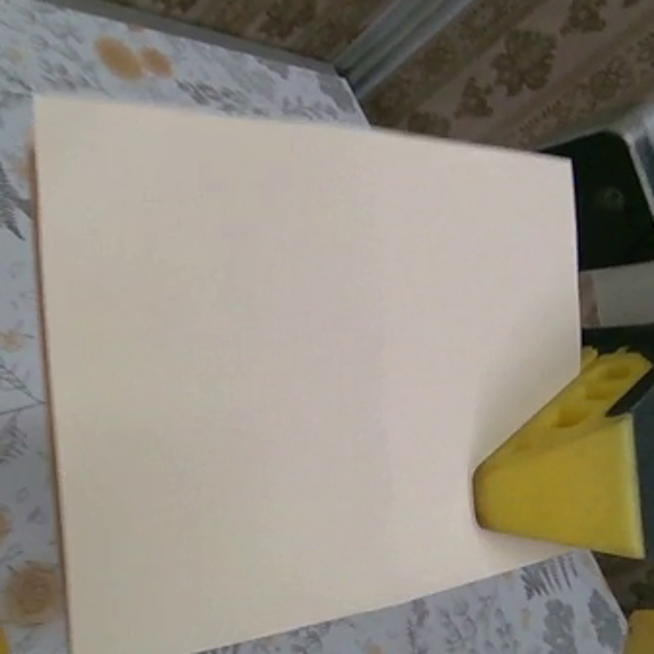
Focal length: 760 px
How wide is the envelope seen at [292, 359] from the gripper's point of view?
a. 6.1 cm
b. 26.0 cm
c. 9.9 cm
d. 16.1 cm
c
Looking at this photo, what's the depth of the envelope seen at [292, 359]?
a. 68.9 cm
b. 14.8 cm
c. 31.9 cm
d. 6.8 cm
b
